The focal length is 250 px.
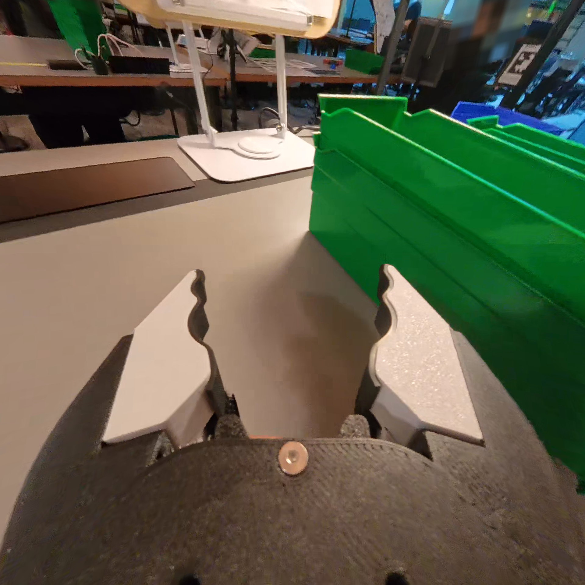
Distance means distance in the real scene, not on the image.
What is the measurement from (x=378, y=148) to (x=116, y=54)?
1.641m

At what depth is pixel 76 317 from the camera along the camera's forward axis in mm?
186

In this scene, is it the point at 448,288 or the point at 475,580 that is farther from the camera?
the point at 448,288

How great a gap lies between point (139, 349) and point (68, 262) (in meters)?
0.207

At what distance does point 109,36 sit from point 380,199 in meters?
1.602

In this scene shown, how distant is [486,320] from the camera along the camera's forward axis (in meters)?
0.145

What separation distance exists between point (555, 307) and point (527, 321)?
0.047 feet

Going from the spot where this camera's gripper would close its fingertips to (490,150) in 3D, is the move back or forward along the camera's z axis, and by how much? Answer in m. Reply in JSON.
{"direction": "forward", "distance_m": 0.045}

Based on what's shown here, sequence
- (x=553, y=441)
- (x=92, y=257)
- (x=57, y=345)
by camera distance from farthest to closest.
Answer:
(x=92, y=257), (x=57, y=345), (x=553, y=441)

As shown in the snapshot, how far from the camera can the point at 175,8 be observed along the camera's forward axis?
0.927ft

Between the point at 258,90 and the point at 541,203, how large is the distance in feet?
5.931

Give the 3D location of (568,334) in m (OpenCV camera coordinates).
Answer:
(0.128, 0.019, 0.114)

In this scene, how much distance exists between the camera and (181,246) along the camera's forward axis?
0.250m

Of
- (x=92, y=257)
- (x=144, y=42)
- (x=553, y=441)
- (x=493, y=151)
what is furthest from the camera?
(x=144, y=42)

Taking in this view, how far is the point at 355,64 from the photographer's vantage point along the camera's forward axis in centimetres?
202.0

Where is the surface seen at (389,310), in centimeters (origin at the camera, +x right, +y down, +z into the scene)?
(3.8, 0.7, 9.7)

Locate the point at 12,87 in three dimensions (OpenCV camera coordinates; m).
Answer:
(-1.094, -0.800, 0.957)

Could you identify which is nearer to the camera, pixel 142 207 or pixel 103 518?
pixel 103 518

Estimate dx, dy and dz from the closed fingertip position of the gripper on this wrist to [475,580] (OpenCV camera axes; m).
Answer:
(0.027, 0.059, -0.116)

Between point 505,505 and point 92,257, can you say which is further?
point 92,257

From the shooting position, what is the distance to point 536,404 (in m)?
0.137

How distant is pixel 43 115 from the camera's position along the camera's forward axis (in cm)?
120.5

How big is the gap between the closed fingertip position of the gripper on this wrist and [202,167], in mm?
291

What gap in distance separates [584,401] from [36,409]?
0.960 feet

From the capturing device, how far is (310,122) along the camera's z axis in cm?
310.1

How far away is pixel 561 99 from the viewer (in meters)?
3.461

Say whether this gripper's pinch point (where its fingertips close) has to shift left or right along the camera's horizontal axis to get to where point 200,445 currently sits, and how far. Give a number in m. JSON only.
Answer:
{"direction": "left", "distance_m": 0.020}
